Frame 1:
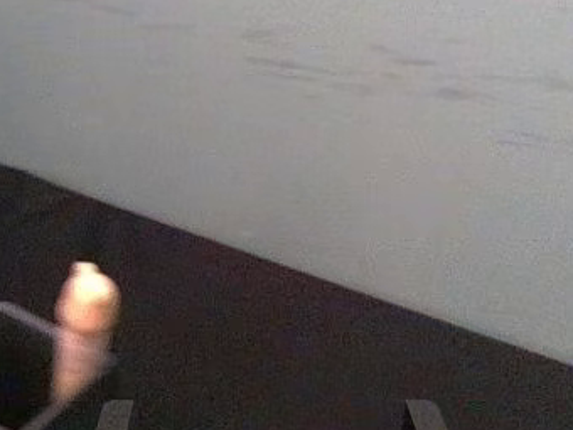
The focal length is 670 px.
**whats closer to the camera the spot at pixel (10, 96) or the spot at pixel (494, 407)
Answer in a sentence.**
In the depth comparison of the spot at pixel (10, 96) and the spot at pixel (494, 407), the closer one is the spot at pixel (494, 407).

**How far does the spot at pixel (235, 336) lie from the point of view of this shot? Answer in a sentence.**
From where the picture was taken, the spot at pixel (235, 336) is about 45.2 cm away.

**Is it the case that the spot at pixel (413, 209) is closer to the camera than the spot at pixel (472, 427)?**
no

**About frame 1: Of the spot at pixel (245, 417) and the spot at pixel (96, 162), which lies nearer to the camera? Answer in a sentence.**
Of the spot at pixel (245, 417) and the spot at pixel (96, 162), the lower depth value goes to the spot at pixel (245, 417).

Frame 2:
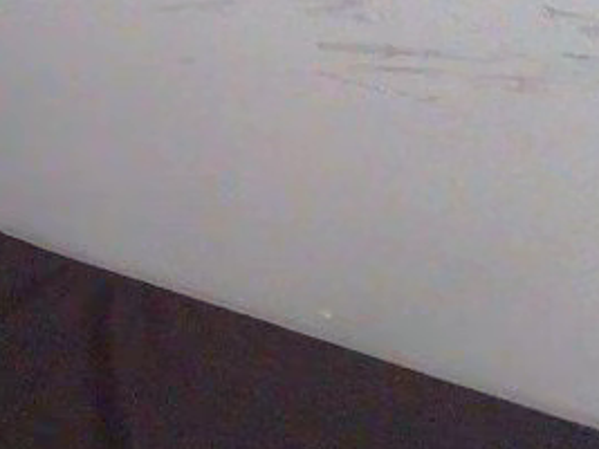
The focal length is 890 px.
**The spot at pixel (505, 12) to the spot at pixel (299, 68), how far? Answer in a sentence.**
The distance separating the spot at pixel (505, 12) and the spot at pixel (299, 68) is roughly 9.8 cm.

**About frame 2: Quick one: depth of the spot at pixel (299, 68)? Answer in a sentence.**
The range from the camera to the spot at pixel (299, 68) is 43.3 cm.

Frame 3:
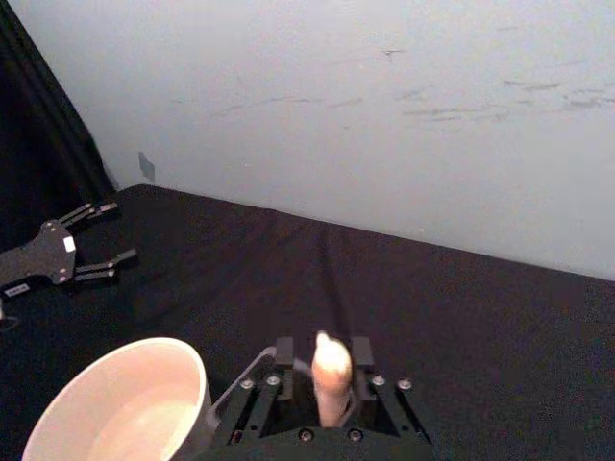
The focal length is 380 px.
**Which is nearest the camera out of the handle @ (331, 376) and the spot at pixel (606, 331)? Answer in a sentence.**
Of the handle @ (331, 376) and the spot at pixel (606, 331), the lower depth value goes to the handle @ (331, 376).

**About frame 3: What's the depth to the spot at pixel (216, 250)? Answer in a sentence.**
The range from the camera to the spot at pixel (216, 250) is 55.2 cm.

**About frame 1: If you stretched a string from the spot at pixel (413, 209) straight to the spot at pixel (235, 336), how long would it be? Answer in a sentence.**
The distance of the spot at pixel (413, 209) from the spot at pixel (235, 336) is about 15.3 cm.

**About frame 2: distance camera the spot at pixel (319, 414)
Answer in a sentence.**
The range from the camera to the spot at pixel (319, 414) is 42.8 cm.

